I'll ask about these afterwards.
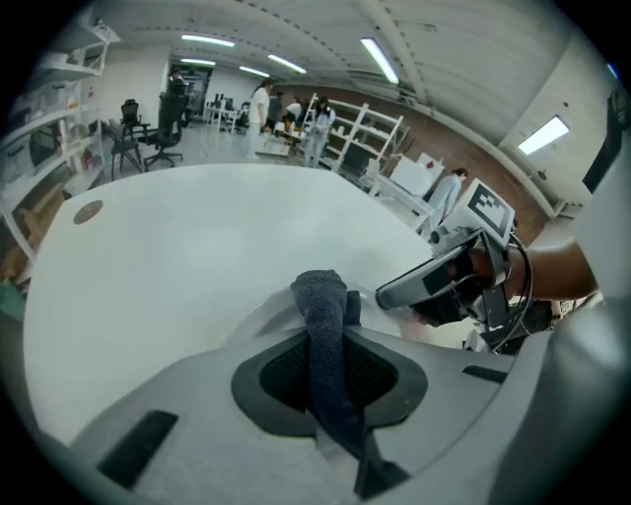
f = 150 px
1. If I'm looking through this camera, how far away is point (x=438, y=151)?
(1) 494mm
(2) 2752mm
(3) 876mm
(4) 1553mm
(2) 2752mm
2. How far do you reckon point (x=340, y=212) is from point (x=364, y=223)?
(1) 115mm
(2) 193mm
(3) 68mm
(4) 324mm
(3) 68mm
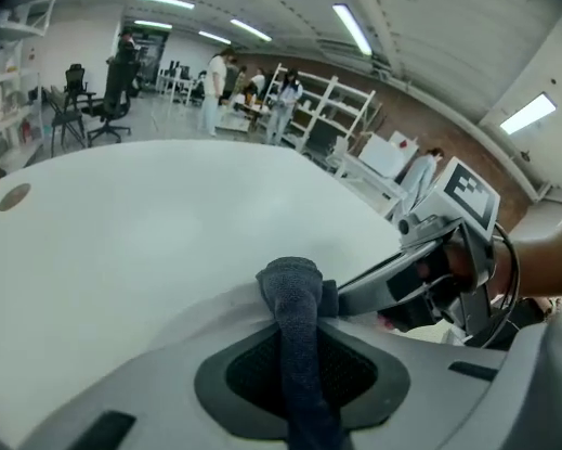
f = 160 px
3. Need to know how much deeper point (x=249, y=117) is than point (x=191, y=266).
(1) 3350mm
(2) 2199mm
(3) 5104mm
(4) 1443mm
(1) 3350mm
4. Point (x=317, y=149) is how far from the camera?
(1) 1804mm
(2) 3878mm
(2) 3878mm
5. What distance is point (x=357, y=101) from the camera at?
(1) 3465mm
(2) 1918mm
(1) 3465mm
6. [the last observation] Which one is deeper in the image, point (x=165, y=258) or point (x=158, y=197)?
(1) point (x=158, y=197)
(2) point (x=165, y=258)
(1) point (x=158, y=197)
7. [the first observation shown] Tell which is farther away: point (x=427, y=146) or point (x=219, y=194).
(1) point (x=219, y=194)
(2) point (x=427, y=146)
(2) point (x=427, y=146)
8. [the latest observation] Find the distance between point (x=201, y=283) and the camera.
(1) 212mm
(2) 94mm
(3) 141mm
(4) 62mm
(3) 141mm
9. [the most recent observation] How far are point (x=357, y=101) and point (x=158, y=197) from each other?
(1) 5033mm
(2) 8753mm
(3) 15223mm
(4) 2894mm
(1) 5033mm
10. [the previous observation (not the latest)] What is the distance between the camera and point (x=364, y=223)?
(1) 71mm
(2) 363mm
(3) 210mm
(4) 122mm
(2) 363mm
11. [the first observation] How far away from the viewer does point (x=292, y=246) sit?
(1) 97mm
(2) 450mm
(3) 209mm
(3) 209mm
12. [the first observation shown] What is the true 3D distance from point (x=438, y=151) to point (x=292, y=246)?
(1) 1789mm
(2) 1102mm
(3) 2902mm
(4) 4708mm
(4) 4708mm
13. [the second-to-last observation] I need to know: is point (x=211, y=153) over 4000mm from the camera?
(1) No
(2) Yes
(1) No
